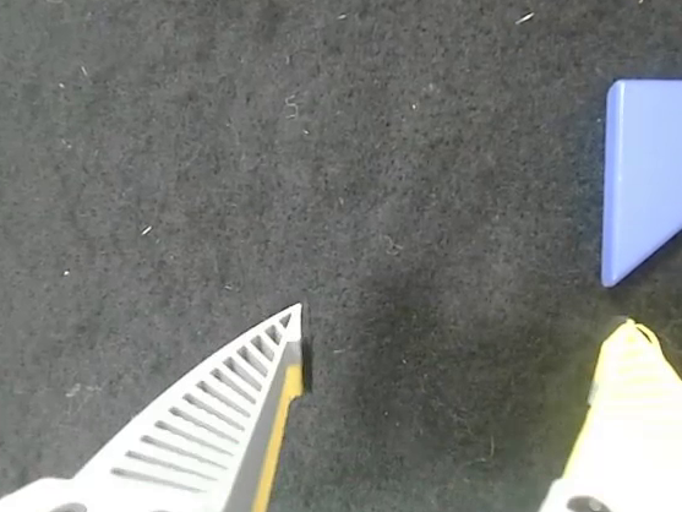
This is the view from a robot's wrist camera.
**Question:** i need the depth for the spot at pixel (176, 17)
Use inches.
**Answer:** Approx. 6.1 inches

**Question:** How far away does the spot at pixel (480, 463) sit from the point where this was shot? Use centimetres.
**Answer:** Approx. 13.2 centimetres

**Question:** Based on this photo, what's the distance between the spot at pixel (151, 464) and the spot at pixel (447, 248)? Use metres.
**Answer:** Approx. 0.082 metres

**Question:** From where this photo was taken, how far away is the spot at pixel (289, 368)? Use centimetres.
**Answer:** Approx. 11.1 centimetres

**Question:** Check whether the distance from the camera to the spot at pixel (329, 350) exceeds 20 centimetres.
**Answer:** Nope

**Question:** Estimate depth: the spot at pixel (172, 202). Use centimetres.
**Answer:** Approx. 14.8 centimetres

